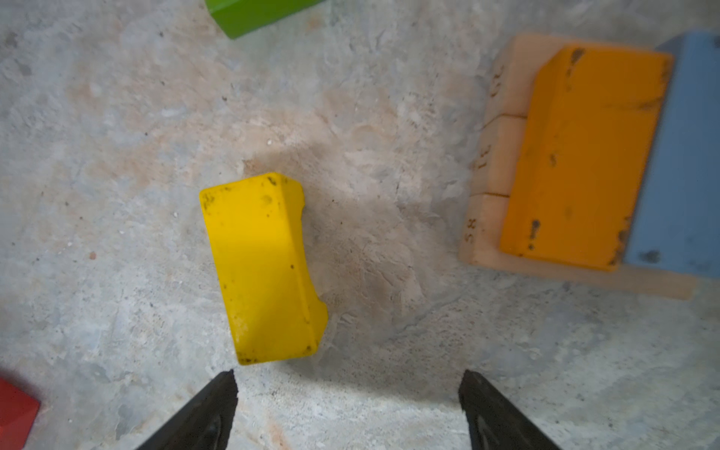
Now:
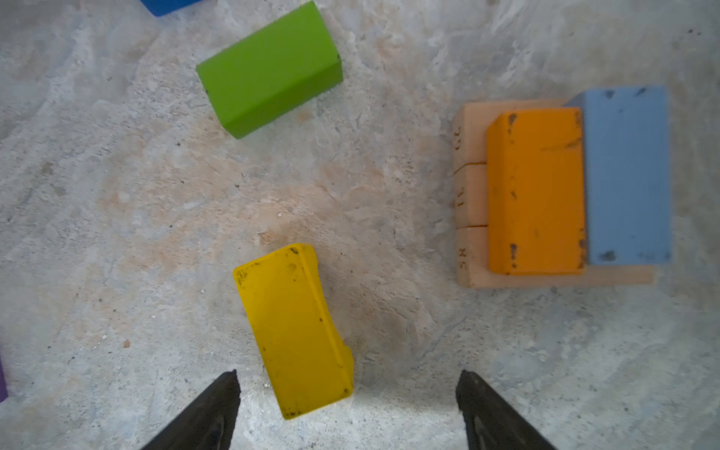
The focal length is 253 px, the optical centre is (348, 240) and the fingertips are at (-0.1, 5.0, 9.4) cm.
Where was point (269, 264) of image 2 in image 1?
[241, 191]
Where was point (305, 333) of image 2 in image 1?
[273, 277]
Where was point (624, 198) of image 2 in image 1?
[693, 188]
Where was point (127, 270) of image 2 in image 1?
[96, 176]
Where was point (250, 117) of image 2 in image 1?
[243, 10]
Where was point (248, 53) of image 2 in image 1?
out of view
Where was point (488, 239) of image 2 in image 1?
[505, 212]
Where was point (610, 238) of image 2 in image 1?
[659, 235]
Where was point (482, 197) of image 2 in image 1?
[511, 159]
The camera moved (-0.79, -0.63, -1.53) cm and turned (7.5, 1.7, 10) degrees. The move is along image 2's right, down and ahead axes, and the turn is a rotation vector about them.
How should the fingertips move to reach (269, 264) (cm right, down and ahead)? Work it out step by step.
In image 1: (241, 191)
Lens distortion: small
With the camera's turn undone = (241, 191) rotated by (-7.5, -1.7, -10) degrees = (229, 244)
Parallax in x = 229 - 269 = -40 px
Pixels from centre = 229 - 348 = -119 px
Depth = (focal length * move right - pixels from centre * move ahead) / parallax = (253 * (-0.79) - (-119) * (-1.53)) / (-40) = (-199.87 - 182.07) / (-40) = -381.94 / (-40) = 9.5 cm
Right of the camera = (x - centre x) * depth / focal length = (269 - 348) * 9.5 / 253 = -3.0 cm
Down from the camera = (y - centre y) * depth / focal length = (264 - 240) * 9.5 / 253 = 0.9 cm
Offset = (right, down, depth) - fingertips = (-3.0, 0.9, 9.5) - (-0.1, 5.0, 9.4) = (-2.9, -4.1, 0.1) cm
Would closing now pinch that exact spot? no
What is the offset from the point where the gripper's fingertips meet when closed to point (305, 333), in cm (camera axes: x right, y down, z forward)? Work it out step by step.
In image 1: (273, 277)
Lens distortion: small
With the camera's turn undone = (273, 277) rotated by (-7.5, -1.7, -10) degrees = (273, 326)
Parallax in x = 273 - 305 = -32 px
Pixels from centre = 273 - 348 = -75 px
Depth = (focal length * move right - pixels from centre * move ahead) / parallax = (253 * (-0.79) - (-75) * (-1.53)) / (-32) = (-199.87 - 114.75) / (-32) = -314.62 / (-32) = 9.8 cm
Right of the camera: about -1.7 cm
Down from the camera: about 3.3 cm
Offset = (right, down, depth) - fingertips = (-1.7, 3.3, 9.8) - (-0.1, 5.0, 9.4) = (-1.6, -1.7, 0.4) cm
Would closing now pinch that exact spot? maybe
